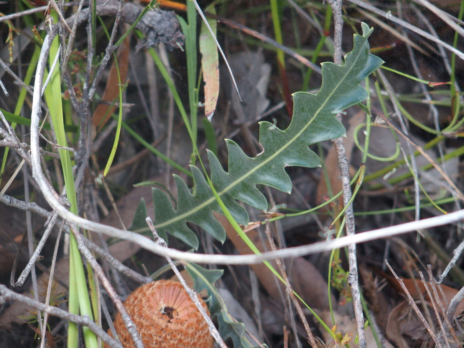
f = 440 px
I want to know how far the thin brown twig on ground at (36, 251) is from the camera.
~24.8 cm
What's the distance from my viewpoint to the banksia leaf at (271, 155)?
~28.4 cm
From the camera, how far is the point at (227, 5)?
~33.8 cm
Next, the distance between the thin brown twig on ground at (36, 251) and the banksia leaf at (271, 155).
~15.2 cm
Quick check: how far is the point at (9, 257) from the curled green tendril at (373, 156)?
~27.1 cm
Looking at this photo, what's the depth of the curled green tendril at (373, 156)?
~31.8 cm
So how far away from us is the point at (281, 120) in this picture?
~40.6 cm
